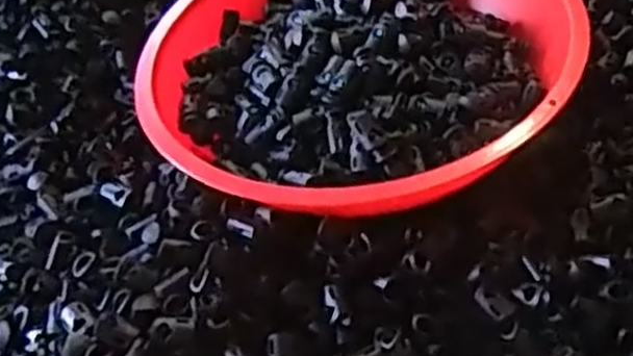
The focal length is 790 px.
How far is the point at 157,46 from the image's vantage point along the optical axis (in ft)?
1.573

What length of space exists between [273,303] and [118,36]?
0.244m

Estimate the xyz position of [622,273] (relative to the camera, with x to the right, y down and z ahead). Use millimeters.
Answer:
(147, 46, 375)

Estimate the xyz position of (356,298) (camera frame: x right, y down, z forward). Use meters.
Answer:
(0.020, 0.057, 0.382)

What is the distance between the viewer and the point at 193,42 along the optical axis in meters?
0.495

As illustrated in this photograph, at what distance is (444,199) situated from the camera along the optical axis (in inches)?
15.93

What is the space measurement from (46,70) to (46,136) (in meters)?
0.052

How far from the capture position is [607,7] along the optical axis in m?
0.470

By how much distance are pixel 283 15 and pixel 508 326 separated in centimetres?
24.9

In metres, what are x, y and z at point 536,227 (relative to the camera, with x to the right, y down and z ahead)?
(0.109, 0.024, 0.388)

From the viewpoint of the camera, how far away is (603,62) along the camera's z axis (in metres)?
0.450

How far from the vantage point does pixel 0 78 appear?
521mm

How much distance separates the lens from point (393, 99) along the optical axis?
16.53 inches

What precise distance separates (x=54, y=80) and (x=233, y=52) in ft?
0.396

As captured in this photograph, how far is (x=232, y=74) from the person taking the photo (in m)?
0.480

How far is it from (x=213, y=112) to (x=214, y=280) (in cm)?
11.4

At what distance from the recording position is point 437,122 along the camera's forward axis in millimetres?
410
